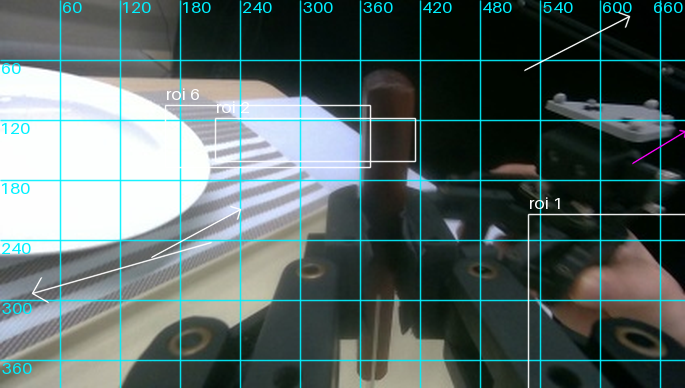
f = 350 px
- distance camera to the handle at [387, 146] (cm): 8.2
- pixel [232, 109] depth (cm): 47.9
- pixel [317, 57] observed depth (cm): 116.4
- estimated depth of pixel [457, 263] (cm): 7.1
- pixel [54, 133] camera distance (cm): 28.4
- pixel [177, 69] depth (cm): 146.9
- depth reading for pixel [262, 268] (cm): 27.4
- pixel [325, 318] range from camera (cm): 5.6
